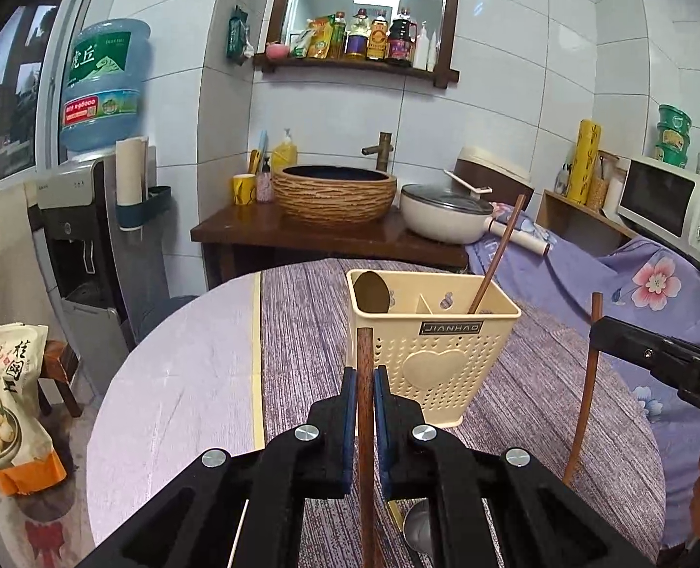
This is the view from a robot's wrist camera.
Is pixel 604,290 in excess of 30 centimeters from the lens? -> Yes.
Is pixel 411,205 in excess of 190 centimeters from the lens? -> No.
Is pixel 142,262 in excess of 30 centimeters from the lens? -> Yes.
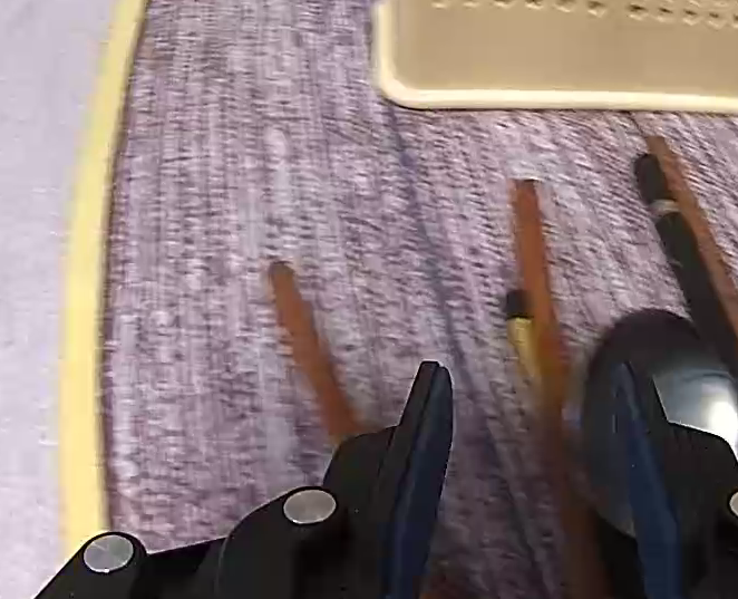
Is pixel 190,363 in excess of 28 centimeters from the lens? -> No.
Is pixel 83,518 in excess of 20 centimeters from the lens? -> No.
Is pixel 66,220 in excess of 10 centimeters from the lens? -> Yes.
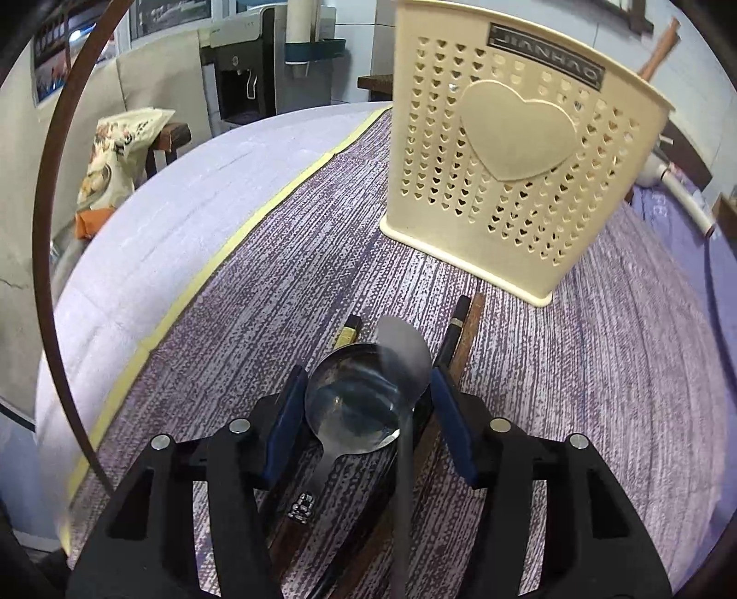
Is pixel 410,306 in excess of 27 centimeters from the lens? -> No.
Is pixel 213,226 in excess of 50 centimeters from the lens? -> No.
Is pixel 507,440 in excess of 10 centimeters from the lens? -> No.
